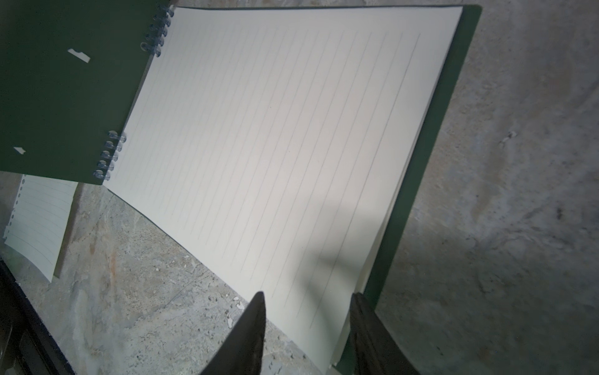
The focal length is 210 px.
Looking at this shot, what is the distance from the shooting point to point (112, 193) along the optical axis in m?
0.214

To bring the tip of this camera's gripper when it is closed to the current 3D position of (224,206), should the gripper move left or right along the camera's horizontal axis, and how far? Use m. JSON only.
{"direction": "left", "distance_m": 0.059}

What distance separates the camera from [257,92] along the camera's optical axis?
0.156 metres

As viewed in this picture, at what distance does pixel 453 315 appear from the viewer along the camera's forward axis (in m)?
0.093

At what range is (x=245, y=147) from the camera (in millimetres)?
153

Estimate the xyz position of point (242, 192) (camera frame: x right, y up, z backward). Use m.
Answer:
(-0.043, -0.005, -0.148)

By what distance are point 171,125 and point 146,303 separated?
143 millimetres

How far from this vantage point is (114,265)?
0.642ft

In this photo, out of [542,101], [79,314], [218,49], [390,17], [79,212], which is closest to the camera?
[542,101]

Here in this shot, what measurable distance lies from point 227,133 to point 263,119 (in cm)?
3.3

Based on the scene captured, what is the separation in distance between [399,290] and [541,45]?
0.124 metres

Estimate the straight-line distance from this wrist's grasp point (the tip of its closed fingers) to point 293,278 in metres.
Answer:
0.030

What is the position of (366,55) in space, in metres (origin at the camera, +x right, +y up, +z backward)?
(0.037, 0.072, -0.126)

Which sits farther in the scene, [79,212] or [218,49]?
[79,212]

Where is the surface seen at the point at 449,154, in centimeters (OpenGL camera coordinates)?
(7.1, 1.4, -10.3)

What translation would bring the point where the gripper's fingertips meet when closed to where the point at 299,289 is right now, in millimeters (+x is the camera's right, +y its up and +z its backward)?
(-4, -5, -26)

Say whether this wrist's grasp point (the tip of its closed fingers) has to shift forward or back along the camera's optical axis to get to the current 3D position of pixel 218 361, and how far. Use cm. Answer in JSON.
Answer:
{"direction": "back", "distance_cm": 3.5}

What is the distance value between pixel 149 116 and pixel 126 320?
173 mm

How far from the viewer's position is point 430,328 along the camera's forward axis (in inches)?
3.75

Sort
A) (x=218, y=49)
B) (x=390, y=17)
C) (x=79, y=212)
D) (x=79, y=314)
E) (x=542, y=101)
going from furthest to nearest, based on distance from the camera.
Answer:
1. (x=79, y=212)
2. (x=79, y=314)
3. (x=218, y=49)
4. (x=390, y=17)
5. (x=542, y=101)

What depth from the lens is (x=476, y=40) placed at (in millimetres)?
106

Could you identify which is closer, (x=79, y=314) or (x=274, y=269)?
(x=274, y=269)

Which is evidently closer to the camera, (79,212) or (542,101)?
(542,101)

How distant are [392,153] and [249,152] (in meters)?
0.095

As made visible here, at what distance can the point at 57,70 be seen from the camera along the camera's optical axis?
17.2cm

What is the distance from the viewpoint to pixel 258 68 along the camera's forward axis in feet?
0.523

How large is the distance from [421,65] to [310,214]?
97 millimetres
